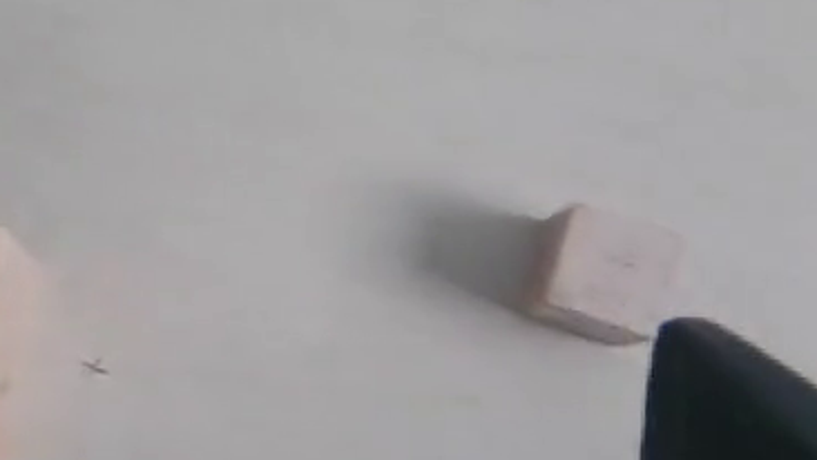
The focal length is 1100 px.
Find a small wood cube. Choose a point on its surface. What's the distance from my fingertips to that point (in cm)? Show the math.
Where the fingertips would meet: pixel (276, 410), depth ≈ 12.0 cm
Small wood cube: pixel (606, 269), depth ≈ 38.6 cm
Ahead = object depth - fingertip depth = 38.6 - 12.0 = 26.6 cm
Right of the fingertips ≈ 11.8 cm
Down from the fingertips ≈ 2.5 cm
Total distance = √(ahead² + right² + down²) = √(26.6² + 11.8² + 2.5²) = 29.2 cm
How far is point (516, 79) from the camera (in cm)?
44.5
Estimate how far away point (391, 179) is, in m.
0.431
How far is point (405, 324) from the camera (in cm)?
41.5
